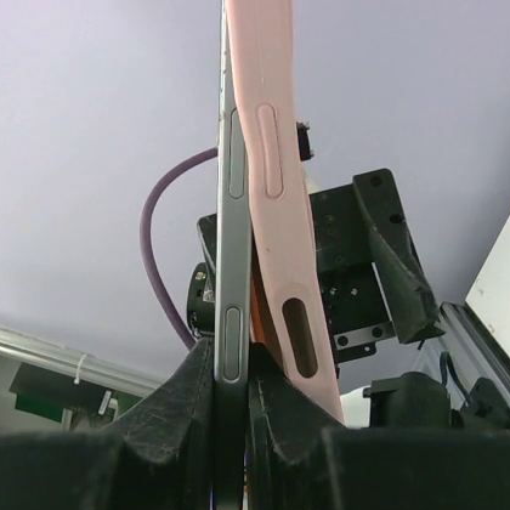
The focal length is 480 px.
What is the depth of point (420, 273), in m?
0.201
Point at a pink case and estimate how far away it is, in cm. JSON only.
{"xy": [259, 23], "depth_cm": 9.7}
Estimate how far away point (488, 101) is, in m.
0.626
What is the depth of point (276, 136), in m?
0.099
